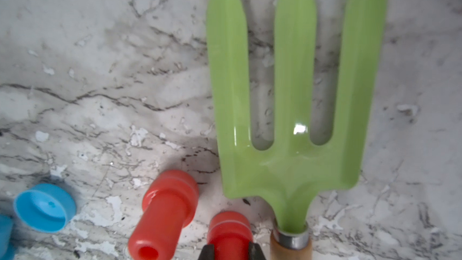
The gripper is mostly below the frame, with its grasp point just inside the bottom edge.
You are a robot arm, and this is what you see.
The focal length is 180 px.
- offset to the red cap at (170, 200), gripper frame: 2.6 cm left, 3.4 cm up and 0.1 cm forward
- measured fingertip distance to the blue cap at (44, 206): 10.8 cm
